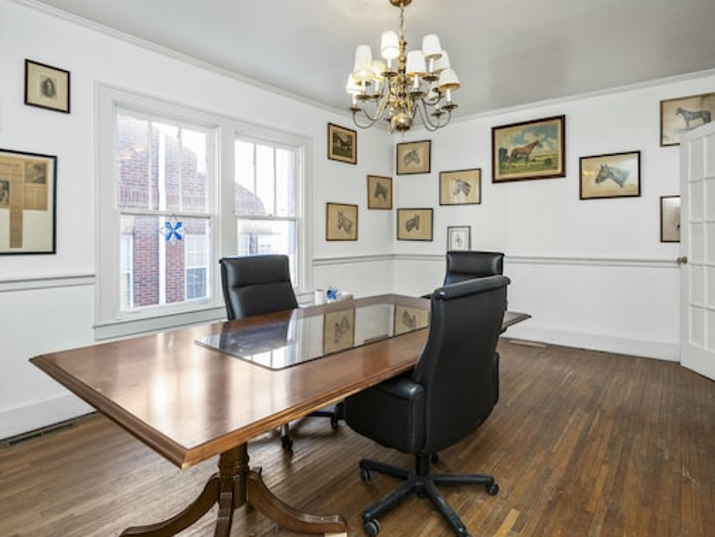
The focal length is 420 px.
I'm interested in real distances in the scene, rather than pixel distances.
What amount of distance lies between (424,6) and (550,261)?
2.90m

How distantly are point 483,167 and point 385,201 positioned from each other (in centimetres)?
129

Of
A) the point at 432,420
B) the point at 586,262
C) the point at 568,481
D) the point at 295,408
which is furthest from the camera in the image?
the point at 586,262

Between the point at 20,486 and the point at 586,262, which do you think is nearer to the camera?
the point at 20,486

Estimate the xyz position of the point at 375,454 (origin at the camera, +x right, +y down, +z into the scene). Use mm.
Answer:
(107, 1000, 2283)

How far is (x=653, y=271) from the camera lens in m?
3.70

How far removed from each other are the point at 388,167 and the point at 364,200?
0.68 meters

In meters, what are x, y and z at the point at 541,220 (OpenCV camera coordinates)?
(1.98, -0.52, 4.33)

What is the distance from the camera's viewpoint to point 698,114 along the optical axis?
11.2 ft

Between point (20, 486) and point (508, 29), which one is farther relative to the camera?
point (508, 29)

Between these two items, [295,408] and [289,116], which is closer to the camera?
[295,408]

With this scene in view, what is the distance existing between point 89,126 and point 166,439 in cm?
264

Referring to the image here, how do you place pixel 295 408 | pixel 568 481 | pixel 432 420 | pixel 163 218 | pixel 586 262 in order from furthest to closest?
pixel 586 262, pixel 163 218, pixel 568 481, pixel 432 420, pixel 295 408

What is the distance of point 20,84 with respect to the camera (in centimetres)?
257

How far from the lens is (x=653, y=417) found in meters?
2.57

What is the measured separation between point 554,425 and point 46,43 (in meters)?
3.91

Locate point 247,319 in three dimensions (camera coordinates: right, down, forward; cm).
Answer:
(-60, 28, 235)

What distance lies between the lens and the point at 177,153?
3359mm

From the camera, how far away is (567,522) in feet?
5.50

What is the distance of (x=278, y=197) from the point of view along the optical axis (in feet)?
13.6

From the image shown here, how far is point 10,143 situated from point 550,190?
14.4 ft

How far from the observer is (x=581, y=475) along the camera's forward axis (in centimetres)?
199

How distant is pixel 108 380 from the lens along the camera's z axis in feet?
4.56
